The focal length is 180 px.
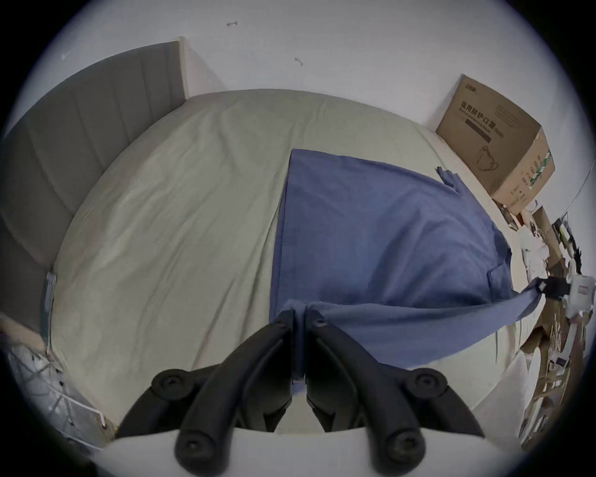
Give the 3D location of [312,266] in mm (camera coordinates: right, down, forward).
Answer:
(16, 33, 206)

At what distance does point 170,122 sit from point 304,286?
68.3cm

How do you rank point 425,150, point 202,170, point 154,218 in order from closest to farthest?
point 154,218 < point 202,170 < point 425,150

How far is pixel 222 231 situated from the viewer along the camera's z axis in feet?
0.710

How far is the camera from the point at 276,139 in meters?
0.353

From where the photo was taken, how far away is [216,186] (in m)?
0.257

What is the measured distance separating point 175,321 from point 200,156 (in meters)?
0.303

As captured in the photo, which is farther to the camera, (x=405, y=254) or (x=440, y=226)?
(x=440, y=226)

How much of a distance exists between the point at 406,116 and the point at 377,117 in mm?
399

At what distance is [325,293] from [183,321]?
0.163 metres

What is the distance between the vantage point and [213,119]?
1.338ft

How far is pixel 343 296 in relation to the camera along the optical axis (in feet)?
0.629

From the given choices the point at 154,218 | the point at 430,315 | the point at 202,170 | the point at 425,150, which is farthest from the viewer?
the point at 425,150

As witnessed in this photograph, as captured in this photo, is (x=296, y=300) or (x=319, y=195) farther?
(x=319, y=195)

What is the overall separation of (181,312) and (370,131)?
2.059 ft

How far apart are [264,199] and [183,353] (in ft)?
0.740

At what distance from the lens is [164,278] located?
0.173 meters

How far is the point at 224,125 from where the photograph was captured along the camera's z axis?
15.03 inches

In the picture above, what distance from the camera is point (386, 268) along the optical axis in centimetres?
21.7

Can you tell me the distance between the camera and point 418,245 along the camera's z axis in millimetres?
244

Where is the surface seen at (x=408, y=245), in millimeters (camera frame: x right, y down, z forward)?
(172, 9, 242)

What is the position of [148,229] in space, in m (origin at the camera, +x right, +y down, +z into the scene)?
(-0.225, -0.014, 0.202)
